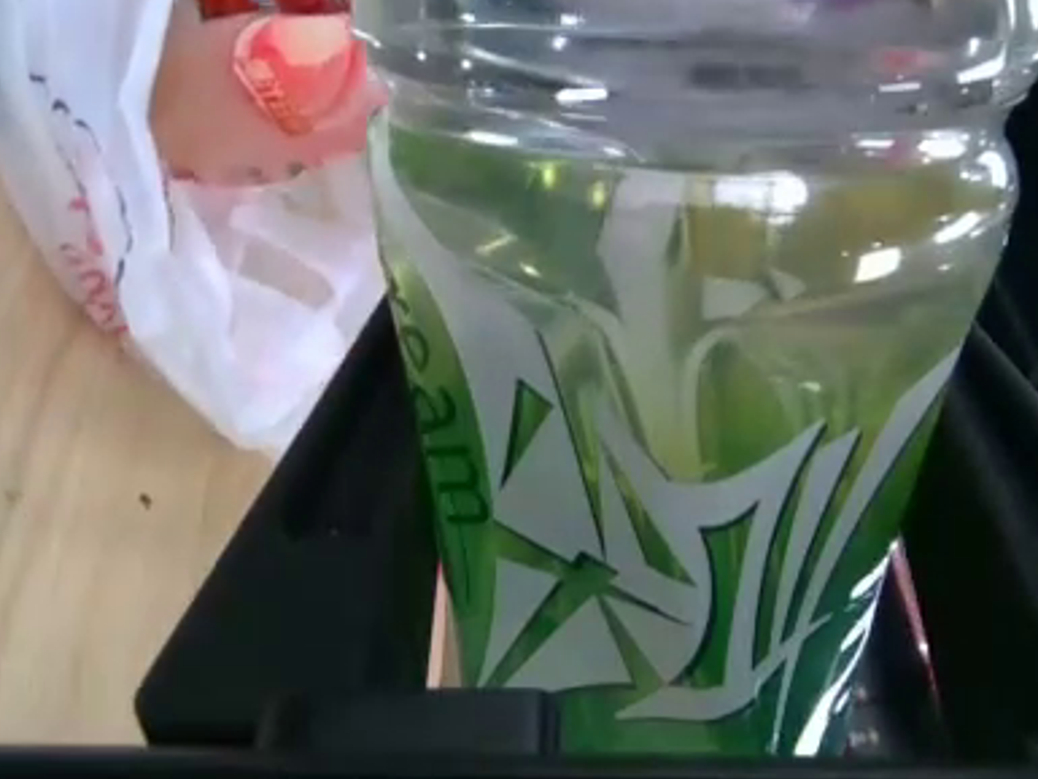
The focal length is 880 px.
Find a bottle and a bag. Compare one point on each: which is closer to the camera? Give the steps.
Bottle: pixel (683, 419), depth ≈ 7.8 cm
Bag: pixel (93, 230), depth ≈ 24.0 cm
Depths: 7.8 < 24.0
Answer: bottle
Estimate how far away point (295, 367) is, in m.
0.303
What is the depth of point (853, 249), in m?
0.074
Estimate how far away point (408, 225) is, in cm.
7.8
